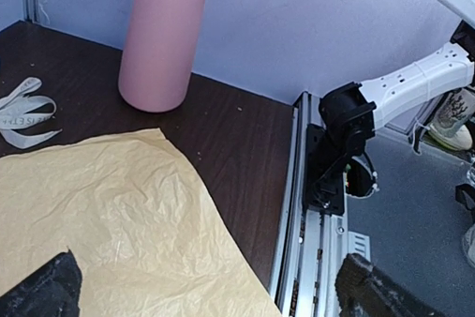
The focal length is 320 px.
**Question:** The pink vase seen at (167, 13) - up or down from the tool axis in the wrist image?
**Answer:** up

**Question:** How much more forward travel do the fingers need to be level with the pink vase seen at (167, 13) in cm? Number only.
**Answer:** 36.3

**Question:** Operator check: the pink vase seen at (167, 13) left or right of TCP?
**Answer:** left

